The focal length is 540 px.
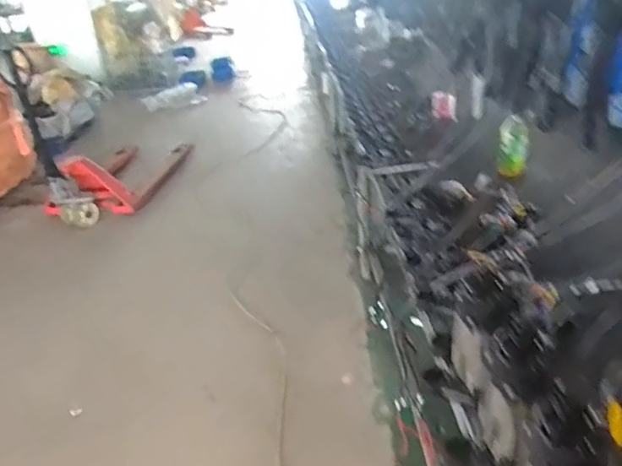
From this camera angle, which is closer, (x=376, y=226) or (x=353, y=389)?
(x=353, y=389)

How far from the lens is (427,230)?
155.5 cm

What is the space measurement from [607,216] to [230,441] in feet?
5.97

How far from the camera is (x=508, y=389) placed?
2.633 ft

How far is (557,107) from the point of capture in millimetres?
1283

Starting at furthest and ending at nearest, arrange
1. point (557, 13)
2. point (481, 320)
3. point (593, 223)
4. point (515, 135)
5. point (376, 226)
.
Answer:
point (376, 226), point (515, 135), point (557, 13), point (593, 223), point (481, 320)

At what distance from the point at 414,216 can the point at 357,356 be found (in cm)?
97.7

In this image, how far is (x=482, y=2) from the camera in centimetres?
158.8

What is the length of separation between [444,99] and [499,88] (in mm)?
736

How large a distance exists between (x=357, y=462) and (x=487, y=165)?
1.23 m

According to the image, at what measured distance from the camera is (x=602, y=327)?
1.23m

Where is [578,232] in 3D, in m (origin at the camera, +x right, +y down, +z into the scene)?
(0.532, -0.001, 1.079)

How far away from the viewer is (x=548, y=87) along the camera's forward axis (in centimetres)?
127.3

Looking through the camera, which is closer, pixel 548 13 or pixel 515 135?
pixel 548 13

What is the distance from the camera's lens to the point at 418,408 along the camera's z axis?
147.2 centimetres

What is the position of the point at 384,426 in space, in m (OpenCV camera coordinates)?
(0.283, 0.750, 2.096)

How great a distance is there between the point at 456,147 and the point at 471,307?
2.535ft

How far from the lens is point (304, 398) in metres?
2.35

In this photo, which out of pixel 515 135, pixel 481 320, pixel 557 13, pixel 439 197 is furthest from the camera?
pixel 515 135

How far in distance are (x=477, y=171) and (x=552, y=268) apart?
0.74m

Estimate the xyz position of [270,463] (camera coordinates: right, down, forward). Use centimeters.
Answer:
(-16.8, 94.6, 221.8)

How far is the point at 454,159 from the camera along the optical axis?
158.9cm
